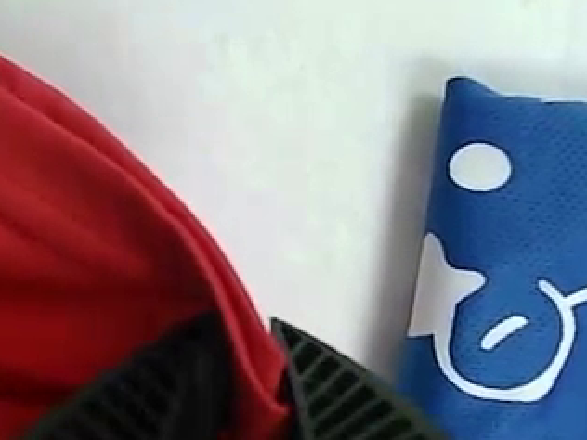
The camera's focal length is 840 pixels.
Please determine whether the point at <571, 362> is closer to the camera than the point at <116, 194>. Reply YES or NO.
NO

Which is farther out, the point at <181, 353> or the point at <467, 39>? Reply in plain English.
The point at <467, 39> is further away.

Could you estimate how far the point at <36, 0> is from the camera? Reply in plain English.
Estimated at 17.7 cm.

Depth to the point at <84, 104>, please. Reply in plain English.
17.9 cm, roughly.

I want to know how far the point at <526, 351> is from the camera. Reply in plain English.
The point at <526, 351> sits about 16.4 cm away.

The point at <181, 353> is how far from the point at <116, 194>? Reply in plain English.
roughly 3.1 cm

